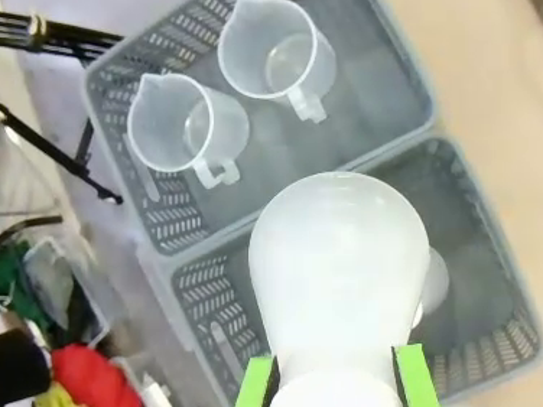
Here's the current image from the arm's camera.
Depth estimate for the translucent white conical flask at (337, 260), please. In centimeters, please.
approx. 18.1 cm
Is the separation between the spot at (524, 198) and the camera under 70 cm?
yes
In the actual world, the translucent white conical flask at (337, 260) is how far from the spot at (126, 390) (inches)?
approx. 60.8 in
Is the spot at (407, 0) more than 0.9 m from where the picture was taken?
no
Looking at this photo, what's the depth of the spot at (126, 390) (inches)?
approx. 60.5 in
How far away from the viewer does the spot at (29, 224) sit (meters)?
approx. 1.732 m
